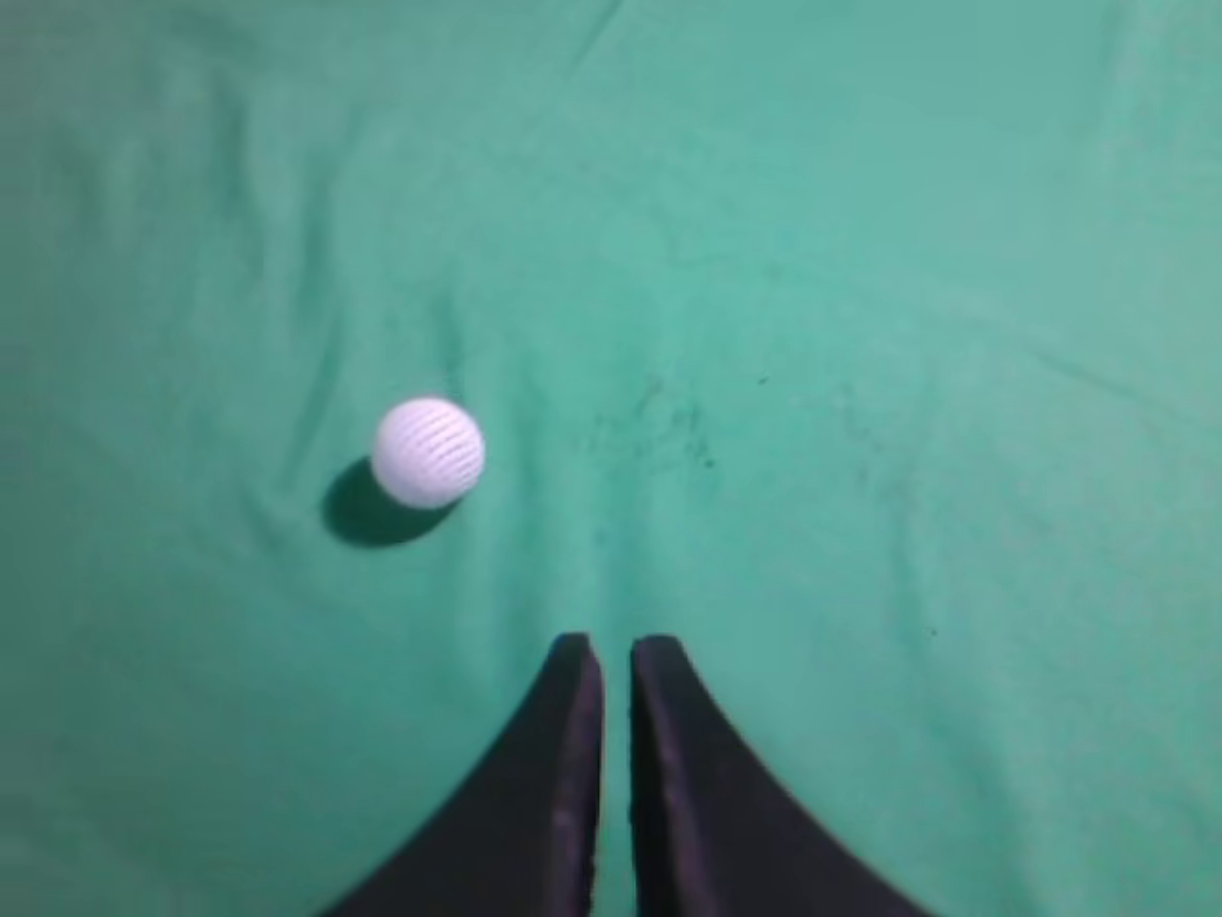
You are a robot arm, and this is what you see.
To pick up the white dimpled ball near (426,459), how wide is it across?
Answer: 3.8 cm
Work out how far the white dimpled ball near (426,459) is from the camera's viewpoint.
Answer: 32.0 cm
